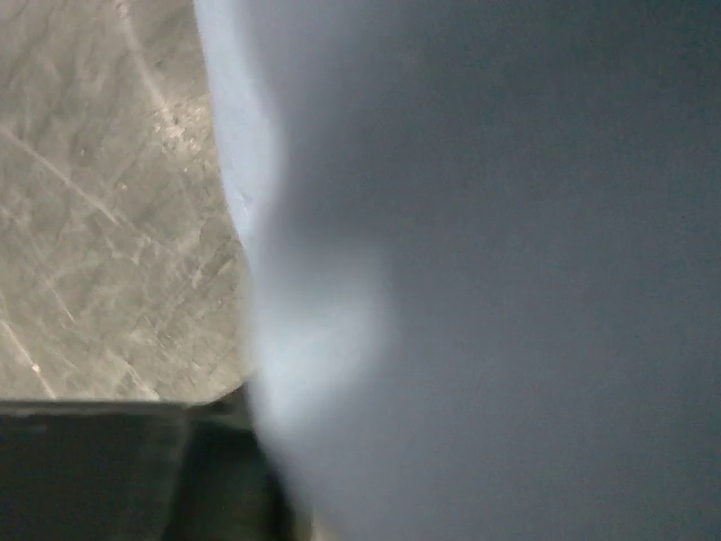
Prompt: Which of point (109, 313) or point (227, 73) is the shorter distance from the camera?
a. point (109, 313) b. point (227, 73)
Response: b

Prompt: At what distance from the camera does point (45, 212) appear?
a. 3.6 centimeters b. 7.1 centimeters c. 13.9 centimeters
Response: c

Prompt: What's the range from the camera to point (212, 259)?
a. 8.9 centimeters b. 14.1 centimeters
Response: b

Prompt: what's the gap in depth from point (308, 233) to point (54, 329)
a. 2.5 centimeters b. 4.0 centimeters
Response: a

